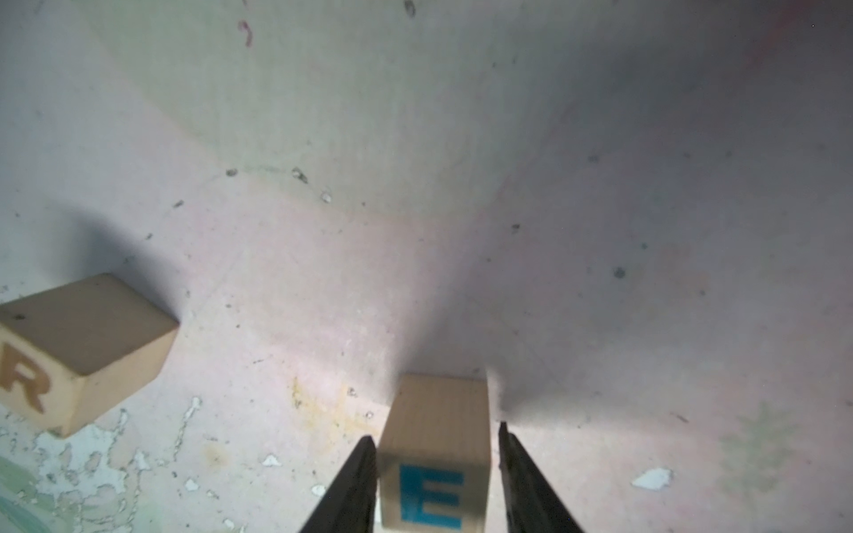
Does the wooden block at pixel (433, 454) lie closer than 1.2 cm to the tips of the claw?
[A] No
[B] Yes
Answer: A
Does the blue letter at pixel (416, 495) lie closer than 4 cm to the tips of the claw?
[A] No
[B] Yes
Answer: B
